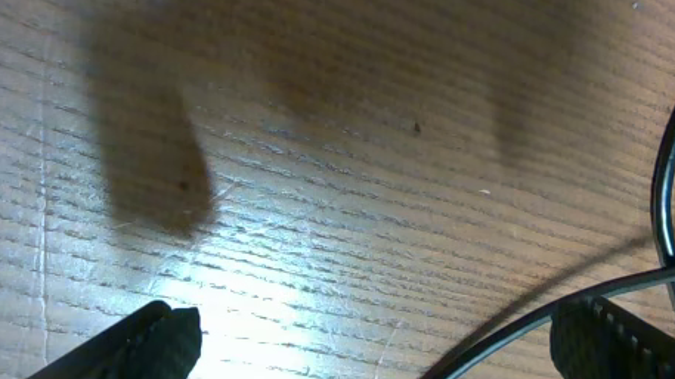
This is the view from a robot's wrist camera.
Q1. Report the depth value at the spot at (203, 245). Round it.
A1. Around 12 centimetres.

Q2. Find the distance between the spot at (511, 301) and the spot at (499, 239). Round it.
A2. The distance is about 2 centimetres.

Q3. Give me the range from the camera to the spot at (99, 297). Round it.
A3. 12 centimetres from the camera.

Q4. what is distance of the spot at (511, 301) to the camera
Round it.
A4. Approximately 14 centimetres.

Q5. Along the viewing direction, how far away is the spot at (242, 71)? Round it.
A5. Depth: 11 centimetres.

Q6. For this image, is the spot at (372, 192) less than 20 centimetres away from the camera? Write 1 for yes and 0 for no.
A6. 1

